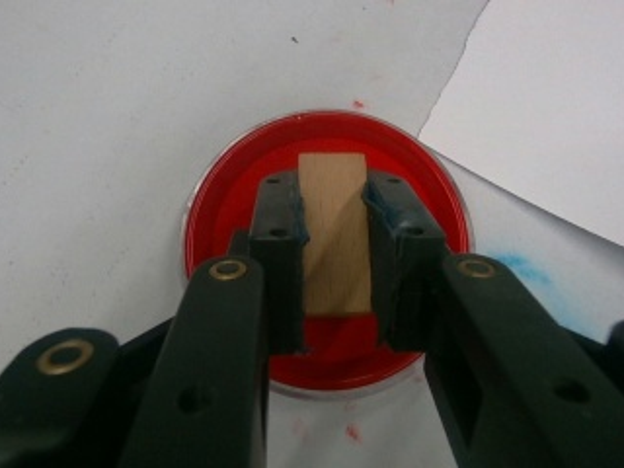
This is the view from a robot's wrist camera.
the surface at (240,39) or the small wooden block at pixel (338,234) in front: the small wooden block at pixel (338,234)
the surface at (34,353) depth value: 0.060 m
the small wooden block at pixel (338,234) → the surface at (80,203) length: 0.085 m
